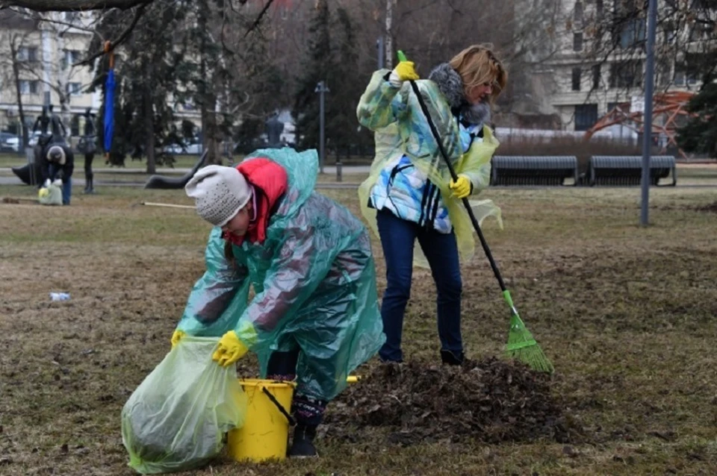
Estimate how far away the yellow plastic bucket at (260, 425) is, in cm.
400.8
